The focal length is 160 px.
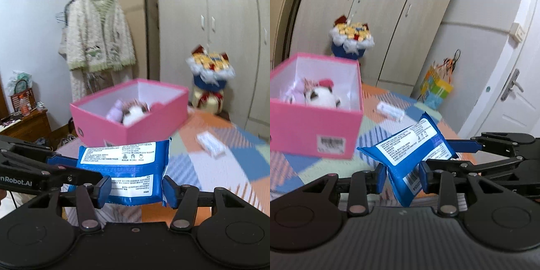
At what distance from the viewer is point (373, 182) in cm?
10.5

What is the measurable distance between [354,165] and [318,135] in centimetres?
9.0

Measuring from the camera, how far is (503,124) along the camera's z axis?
0.944m

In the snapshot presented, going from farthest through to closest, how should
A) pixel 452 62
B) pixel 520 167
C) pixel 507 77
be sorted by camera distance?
pixel 452 62 → pixel 507 77 → pixel 520 167

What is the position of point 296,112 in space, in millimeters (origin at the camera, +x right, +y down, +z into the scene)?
(-151, -31, 177)

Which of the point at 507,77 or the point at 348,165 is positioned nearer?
the point at 348,165

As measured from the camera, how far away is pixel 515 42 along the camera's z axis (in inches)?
22.15

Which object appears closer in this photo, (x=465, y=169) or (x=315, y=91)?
(x=465, y=169)

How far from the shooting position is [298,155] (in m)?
0.230

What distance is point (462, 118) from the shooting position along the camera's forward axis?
850 mm

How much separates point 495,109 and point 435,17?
2.719 feet

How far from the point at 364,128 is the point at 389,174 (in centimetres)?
24.5

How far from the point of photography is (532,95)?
2.828 ft

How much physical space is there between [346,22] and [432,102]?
2.334 feet

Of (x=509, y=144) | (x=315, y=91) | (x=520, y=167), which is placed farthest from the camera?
(x=315, y=91)

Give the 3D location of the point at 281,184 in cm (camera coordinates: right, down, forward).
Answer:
(-18.8, 7.9, 17.3)

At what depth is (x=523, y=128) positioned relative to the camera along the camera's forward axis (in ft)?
3.568

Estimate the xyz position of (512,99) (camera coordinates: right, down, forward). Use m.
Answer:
(0.707, -0.227, 0.818)

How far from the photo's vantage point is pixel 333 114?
19.8 cm

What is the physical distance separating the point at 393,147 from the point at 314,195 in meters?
0.105

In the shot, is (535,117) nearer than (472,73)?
No

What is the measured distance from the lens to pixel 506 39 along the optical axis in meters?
0.552

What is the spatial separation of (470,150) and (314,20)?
106.8 centimetres
